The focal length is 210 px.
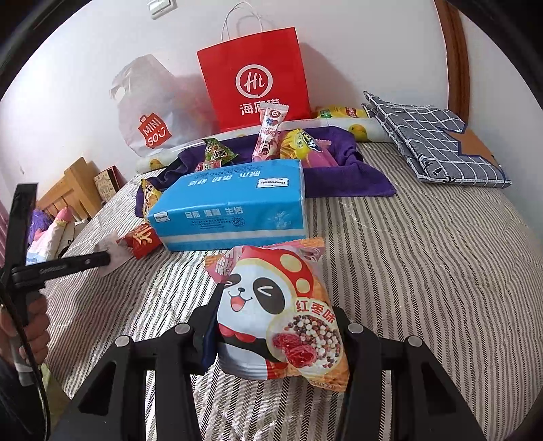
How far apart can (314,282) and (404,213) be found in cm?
18.5

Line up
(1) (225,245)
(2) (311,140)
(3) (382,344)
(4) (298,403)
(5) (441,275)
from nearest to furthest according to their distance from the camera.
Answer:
(3) (382,344) → (4) (298,403) → (5) (441,275) → (1) (225,245) → (2) (311,140)

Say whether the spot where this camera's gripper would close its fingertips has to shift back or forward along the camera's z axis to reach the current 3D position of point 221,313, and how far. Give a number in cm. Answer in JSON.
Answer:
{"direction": "back", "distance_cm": 5.0}

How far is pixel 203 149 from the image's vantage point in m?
0.427

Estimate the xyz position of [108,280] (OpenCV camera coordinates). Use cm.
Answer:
(-20.4, 5.7, 20.6)

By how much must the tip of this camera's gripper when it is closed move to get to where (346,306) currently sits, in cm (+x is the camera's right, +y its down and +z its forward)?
(5.7, 1.6, 1.2)

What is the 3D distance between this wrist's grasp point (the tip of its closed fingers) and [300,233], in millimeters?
71

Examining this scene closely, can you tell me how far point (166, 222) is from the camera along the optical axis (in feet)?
0.626

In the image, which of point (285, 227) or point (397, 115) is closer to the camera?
point (285, 227)

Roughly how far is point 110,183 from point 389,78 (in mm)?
1080

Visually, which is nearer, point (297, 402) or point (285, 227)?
point (297, 402)

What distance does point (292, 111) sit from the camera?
1.329 ft

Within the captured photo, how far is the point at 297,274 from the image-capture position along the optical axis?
0.086 m

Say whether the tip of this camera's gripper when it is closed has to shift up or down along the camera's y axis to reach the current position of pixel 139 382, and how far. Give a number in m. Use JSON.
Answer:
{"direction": "down", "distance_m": 0.018}

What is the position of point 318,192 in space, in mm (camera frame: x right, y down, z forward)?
(61, -52, 247)

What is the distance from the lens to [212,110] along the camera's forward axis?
0.498 metres

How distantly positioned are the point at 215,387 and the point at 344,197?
0.236 meters

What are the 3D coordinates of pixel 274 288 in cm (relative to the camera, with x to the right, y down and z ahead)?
(0.3, 2.1, 8.0)

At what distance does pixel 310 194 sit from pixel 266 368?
215 mm

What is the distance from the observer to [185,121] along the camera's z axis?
43.3cm

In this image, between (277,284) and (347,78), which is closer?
(277,284)

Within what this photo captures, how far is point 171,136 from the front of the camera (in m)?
0.448

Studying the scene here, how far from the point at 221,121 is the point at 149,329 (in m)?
0.474

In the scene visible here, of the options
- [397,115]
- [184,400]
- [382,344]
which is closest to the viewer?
[184,400]

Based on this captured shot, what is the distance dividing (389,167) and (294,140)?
171mm

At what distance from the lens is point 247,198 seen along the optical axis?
0.168 metres

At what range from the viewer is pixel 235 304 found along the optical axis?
0.257 feet
